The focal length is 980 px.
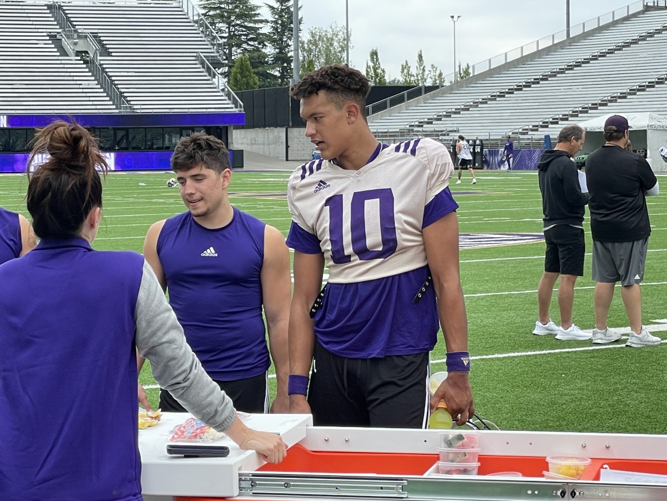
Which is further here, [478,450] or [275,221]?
[275,221]

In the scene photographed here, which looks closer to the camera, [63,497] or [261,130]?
[63,497]

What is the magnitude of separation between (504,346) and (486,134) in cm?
3971

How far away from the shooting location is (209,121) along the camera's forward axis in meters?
45.4

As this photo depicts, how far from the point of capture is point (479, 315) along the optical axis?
945cm

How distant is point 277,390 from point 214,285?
1.70 feet

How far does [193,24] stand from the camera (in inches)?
2173

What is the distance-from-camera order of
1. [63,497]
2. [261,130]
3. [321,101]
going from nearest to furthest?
[63,497] < [321,101] < [261,130]

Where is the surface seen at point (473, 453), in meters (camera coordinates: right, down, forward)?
(0.42, 0.61, 2.95)

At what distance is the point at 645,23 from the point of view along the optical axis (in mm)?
55406

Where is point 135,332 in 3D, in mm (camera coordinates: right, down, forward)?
(-495, 205, 2455)

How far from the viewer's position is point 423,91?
56000 millimetres

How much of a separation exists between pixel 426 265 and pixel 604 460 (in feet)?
3.29

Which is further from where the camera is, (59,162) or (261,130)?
(261,130)

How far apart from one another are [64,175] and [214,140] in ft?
6.32

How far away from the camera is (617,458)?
9.48 feet

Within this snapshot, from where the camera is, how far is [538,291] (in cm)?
853

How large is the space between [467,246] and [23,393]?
1258cm

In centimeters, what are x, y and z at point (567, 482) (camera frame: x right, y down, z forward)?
(59, 58, 247)

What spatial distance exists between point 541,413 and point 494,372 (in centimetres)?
113

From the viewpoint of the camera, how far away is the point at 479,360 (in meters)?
7.61

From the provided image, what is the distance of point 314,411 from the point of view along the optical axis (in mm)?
3723

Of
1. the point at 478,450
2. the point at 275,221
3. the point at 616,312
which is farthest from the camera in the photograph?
the point at 275,221
